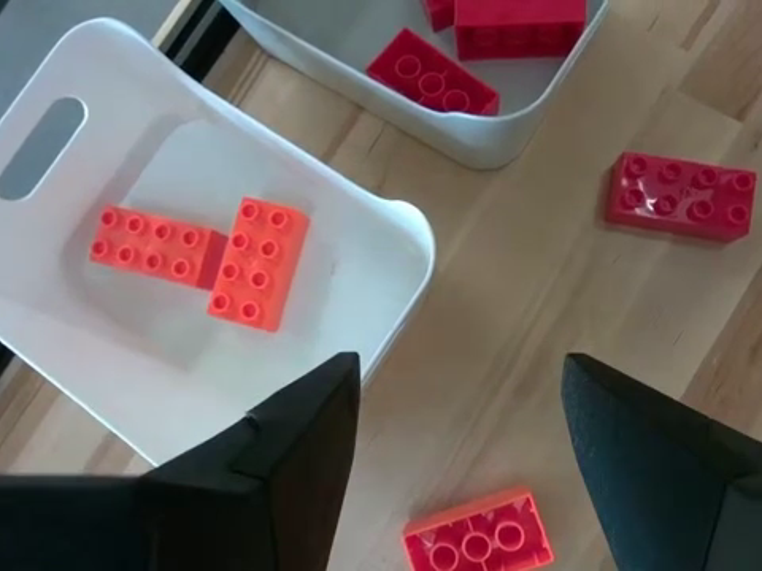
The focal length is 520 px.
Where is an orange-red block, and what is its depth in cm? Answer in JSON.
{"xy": [150, 245], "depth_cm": 26.4}
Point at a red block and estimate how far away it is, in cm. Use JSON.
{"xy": [678, 197], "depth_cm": 24.5}
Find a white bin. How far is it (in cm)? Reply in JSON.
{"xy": [167, 370], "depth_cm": 27.7}
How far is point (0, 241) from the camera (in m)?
0.240
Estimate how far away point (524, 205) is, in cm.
27.1
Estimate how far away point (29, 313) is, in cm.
24.7
